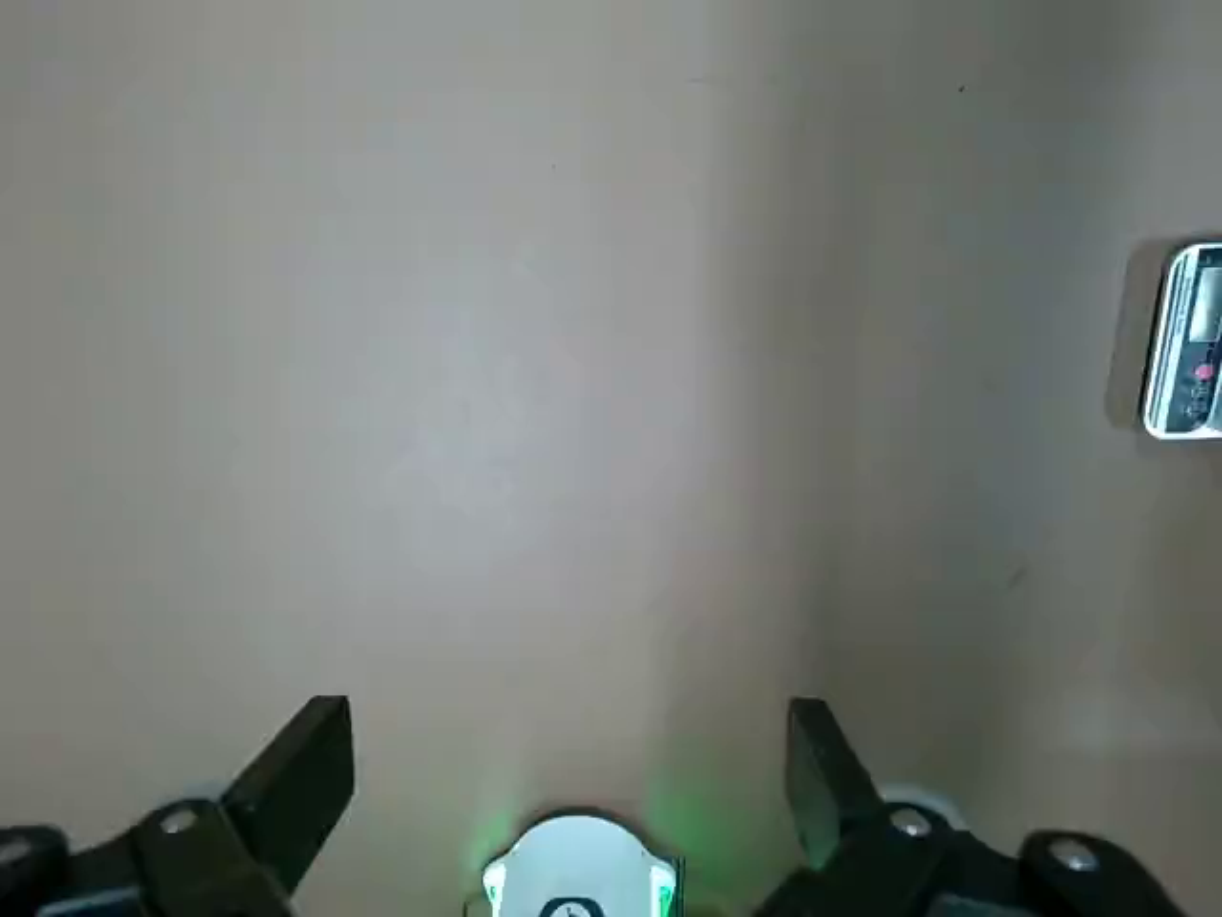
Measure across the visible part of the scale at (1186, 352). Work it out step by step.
Physical size ≈ 14.7 cm
Opposite edges: (1181, 249), (1181, 438)
Size in the image = 438 - 249 = 189 px
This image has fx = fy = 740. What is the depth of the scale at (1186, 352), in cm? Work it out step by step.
Distance = focal length * physical size / size in the image = 740 * 14.7 / 189 = 57.6 cm
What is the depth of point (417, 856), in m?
0.74
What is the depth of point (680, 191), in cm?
55.8
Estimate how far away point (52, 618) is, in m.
0.67
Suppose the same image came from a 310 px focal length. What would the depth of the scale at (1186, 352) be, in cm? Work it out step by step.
Distance = focal length * physical size / size in the image = 310 * 14.7 / 189 = 24.1 cm
